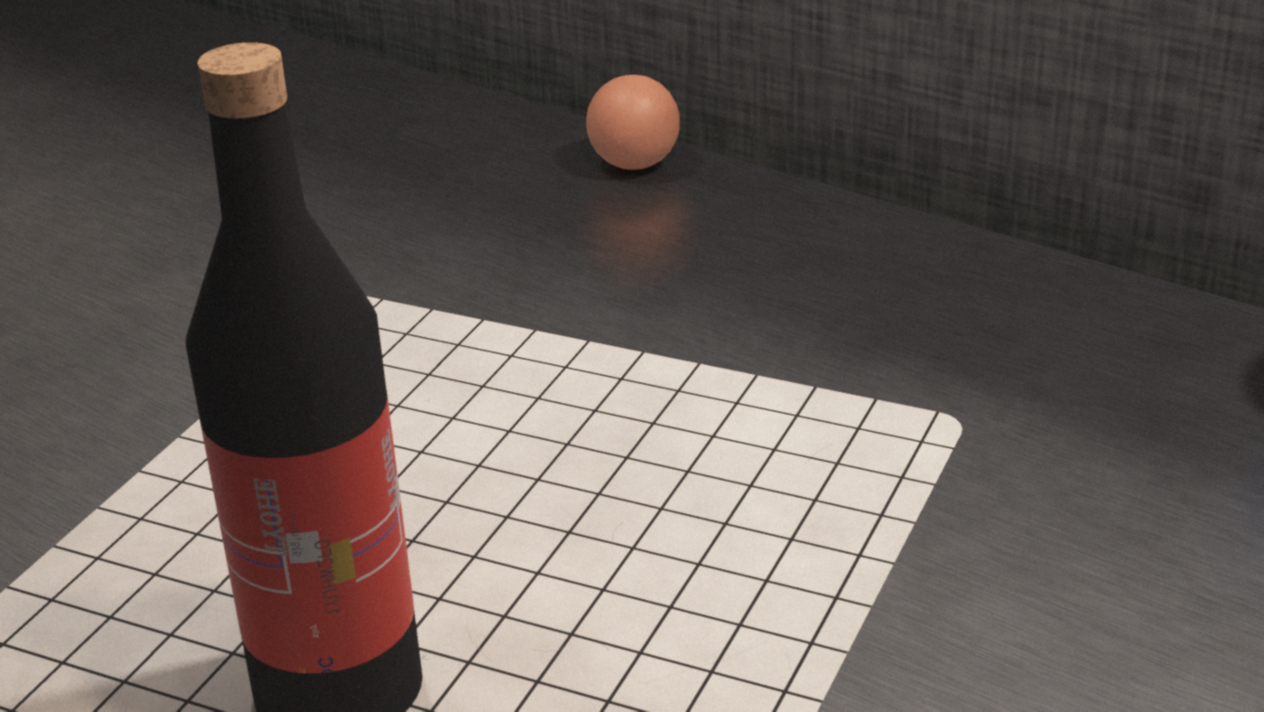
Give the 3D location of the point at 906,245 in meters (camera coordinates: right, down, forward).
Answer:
(0.174, -0.070, 1.163)

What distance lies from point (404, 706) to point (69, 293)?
46.5 cm

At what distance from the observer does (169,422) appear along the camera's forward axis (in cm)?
101.9

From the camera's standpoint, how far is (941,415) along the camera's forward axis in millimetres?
997

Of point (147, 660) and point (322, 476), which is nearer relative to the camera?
point (322, 476)

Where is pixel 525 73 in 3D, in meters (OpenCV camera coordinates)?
(-0.083, -0.222, 1.445)

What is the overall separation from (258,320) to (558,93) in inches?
30.14

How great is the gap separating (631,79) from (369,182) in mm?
195

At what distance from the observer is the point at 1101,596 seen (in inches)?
33.94

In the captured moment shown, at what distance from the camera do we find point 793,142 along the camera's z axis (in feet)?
4.302

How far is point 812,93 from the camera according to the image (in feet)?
4.205

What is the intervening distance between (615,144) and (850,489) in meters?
0.382

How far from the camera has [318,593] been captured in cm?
75.4

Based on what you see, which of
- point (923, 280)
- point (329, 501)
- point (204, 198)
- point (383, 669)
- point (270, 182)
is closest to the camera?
point (270, 182)

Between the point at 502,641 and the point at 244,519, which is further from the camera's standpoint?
the point at 502,641

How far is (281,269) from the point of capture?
27.35 inches

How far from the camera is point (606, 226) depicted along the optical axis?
1.200 metres
